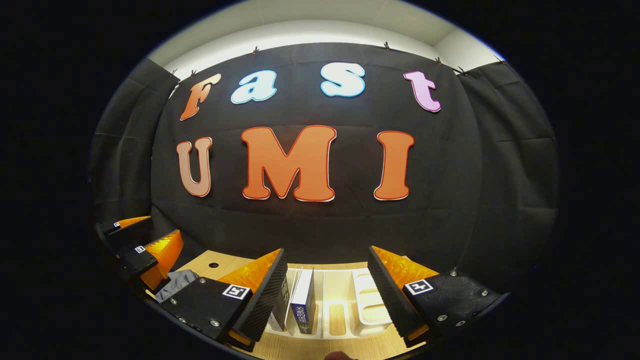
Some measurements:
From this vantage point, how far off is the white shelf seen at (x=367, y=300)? 270 mm
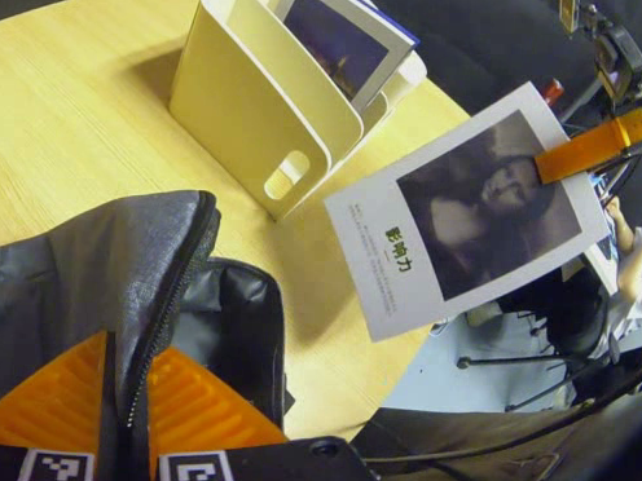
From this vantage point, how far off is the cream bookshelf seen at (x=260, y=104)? 402 mm
